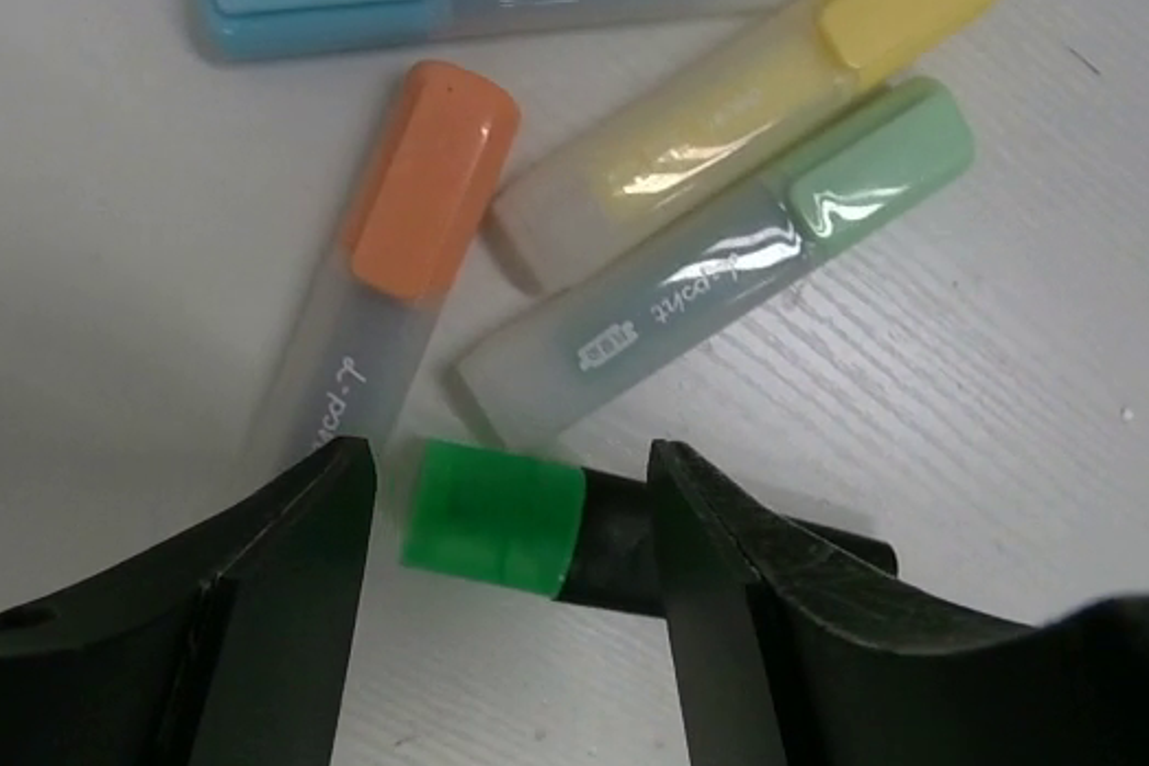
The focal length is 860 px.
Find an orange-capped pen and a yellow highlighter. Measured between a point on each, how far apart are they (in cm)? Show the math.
Orange-capped pen: pixel (351, 356), depth: about 16.6 cm
Yellow highlighter: pixel (733, 110), depth: about 17.1 cm
Offset in the image plane: about 9.0 cm
Depth offset = 17.1 - 16.6 = 0.5 cm
Total distance = sqrt(offset in the image plane^2 + depth offset^2) = sqrt(9.0^2 + 0.5^2) = 9.0 cm
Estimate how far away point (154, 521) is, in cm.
16.8
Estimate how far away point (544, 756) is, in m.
0.184
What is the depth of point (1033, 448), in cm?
19.8
